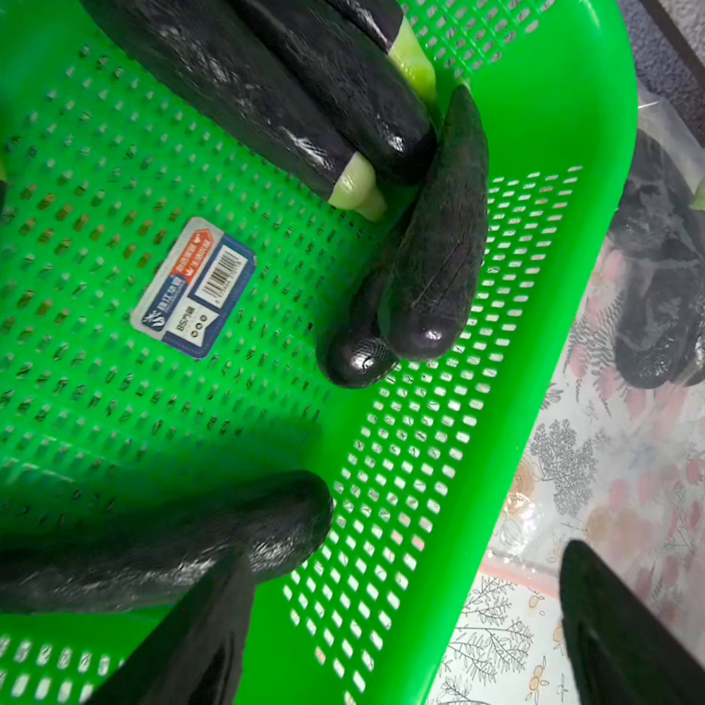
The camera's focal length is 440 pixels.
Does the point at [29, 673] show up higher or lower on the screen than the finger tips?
lower
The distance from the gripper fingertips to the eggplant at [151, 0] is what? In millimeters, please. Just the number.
189
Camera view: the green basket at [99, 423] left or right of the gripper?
left
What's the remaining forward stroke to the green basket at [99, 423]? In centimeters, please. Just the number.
8.4
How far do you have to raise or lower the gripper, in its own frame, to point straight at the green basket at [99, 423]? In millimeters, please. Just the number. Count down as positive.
35
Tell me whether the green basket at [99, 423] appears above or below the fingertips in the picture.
above
